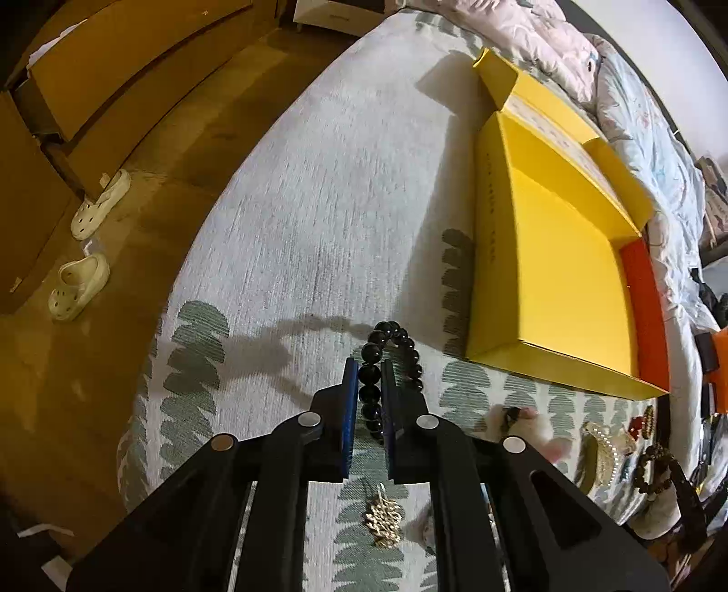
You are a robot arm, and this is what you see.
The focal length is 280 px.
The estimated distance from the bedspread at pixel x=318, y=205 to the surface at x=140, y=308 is 607 millimeters.
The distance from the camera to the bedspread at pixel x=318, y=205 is 198 millimeters.
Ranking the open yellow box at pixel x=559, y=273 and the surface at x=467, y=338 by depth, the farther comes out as the open yellow box at pixel x=559, y=273.
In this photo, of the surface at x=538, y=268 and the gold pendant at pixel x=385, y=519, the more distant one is the surface at x=538, y=268.
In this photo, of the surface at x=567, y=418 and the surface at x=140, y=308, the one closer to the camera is the surface at x=567, y=418.
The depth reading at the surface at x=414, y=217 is 206 millimeters.
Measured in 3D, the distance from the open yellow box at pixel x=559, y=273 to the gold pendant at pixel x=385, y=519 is 273 millimeters.
